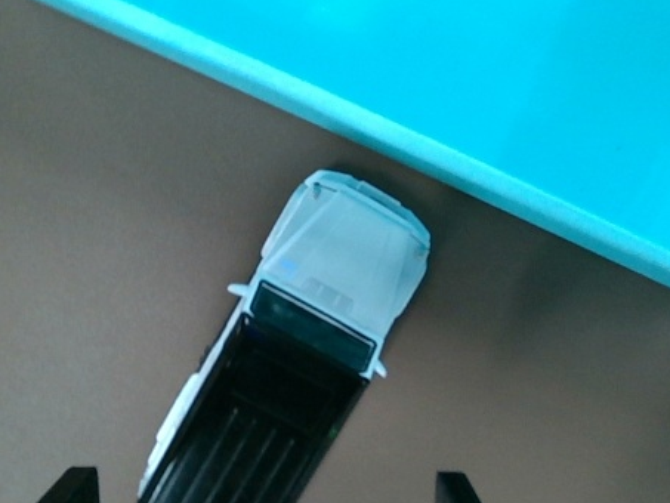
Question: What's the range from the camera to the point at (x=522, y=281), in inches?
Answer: 8 in

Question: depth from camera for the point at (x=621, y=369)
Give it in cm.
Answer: 22 cm

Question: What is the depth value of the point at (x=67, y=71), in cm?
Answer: 20 cm

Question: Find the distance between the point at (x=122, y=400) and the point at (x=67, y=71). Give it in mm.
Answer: 119 mm

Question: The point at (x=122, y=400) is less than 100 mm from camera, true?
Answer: no

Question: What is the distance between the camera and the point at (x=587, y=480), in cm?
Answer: 22 cm

